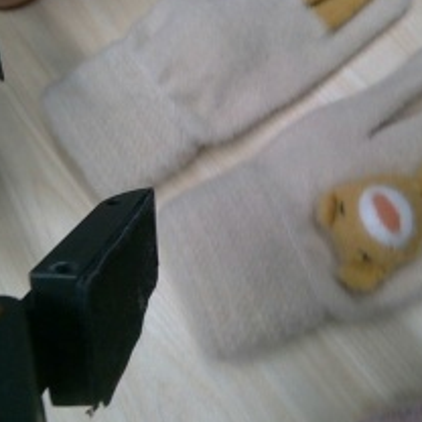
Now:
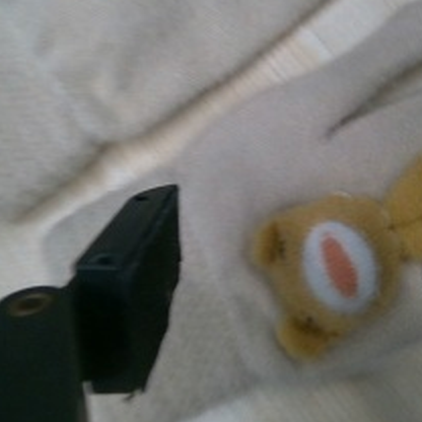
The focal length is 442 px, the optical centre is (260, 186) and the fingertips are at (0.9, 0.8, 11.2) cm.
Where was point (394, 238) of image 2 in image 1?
out of view
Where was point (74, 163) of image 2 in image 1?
[180, 158]
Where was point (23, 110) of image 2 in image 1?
[146, 121]
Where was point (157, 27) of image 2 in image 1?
[244, 64]
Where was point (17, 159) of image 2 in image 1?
[141, 154]
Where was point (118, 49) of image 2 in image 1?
[217, 79]
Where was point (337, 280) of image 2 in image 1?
[384, 226]
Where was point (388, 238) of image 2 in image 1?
[419, 201]
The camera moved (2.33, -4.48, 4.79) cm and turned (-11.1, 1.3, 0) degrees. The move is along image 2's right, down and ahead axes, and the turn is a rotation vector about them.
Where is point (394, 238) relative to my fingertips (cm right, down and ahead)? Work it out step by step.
Same point in image 1: out of view, so can't triangulate
Depth ≈ 12.9 cm
Right of the camera = (x - centre x) * depth / focal length = (394 - 260) * 12.9 / 442 = 3.9 cm
Down from the camera = (y - centre y) * depth / focal length = (238 - 186) * 12.9 / 442 = 1.5 cm
Offset = (right, down, depth) - fingertips = (3.9, 1.5, 12.9) - (0.9, 0.8, 11.2) = (3.0, 0.7, 1.7) cm
Between the fingers? maybe
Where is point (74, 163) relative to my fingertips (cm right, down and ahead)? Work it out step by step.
Same point in image 1: (180, 158)
Lens distortion: small
Without the rotation = (180, 158) rotated by (11.1, -1.3, 0) degrees = (167, 70)
Parallax in x = 167 - 74 = 93 px
Pixels from centre = 167 - 260 = -93 px
Depth = (focal length * move right - pixels from centre * move ahead) / parallax = (442 * 2.33 - (-93) * 4.79) / 93 = (1029.86 - (-445.47)) / 93 = 1475.33 / 93 = 15.9 cm
Right of the camera = (x - centre x) * depth / focal length = (74 - 260) * 15.9 / 442 = -6.7 cm
Down from the camera = (y - centre y) * depth / focal length = (163 - 186) * 15.9 / 442 = -0.8 cm
Offset = (right, down, depth) - fingertips = (-6.7, -0.8, 15.9) - (0.9, 0.8, 11.2) = (-7.6, -1.6, 4.7) cm
Between the fingers? no
